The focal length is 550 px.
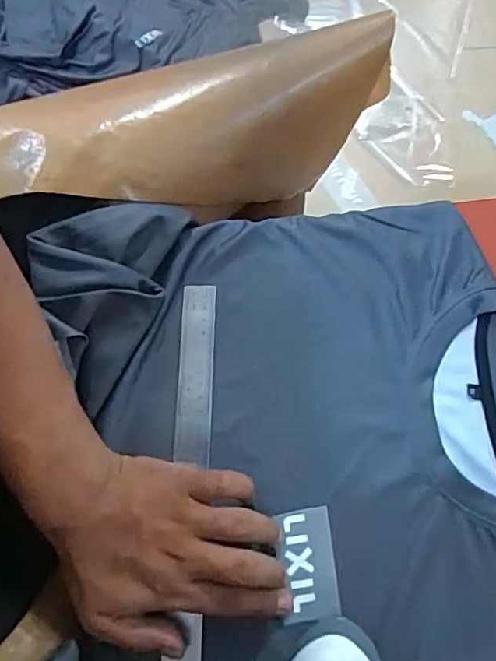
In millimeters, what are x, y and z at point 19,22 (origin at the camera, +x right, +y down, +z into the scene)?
(-465, -635, 1093)

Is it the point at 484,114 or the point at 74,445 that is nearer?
the point at 74,445

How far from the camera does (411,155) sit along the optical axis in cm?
100.2

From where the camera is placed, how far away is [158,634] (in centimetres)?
39.5

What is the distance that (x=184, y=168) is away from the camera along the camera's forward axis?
0.448 metres

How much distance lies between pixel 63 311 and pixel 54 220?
0.221 ft

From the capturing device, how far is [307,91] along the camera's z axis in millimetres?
487

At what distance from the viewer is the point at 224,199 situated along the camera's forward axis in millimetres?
486

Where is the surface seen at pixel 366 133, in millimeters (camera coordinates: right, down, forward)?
(233, -389, 1008)

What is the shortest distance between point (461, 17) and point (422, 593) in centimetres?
112.0

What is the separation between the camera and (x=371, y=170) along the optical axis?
3.366ft

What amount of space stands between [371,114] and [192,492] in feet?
2.803

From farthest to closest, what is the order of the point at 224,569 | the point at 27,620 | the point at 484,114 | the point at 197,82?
the point at 484,114 → the point at 197,82 → the point at 27,620 → the point at 224,569

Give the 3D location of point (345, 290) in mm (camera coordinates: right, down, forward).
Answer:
(83, -35, 451)

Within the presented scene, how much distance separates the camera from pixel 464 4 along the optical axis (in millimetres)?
1040

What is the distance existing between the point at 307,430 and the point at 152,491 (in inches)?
4.73

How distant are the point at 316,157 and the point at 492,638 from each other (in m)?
0.438

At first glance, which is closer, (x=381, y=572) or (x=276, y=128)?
(x=381, y=572)

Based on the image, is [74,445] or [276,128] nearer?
[74,445]

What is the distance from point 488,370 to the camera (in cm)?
42.4

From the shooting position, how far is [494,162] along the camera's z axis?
98.6 cm

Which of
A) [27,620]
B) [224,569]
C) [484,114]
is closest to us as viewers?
[224,569]

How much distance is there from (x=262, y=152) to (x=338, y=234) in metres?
0.112
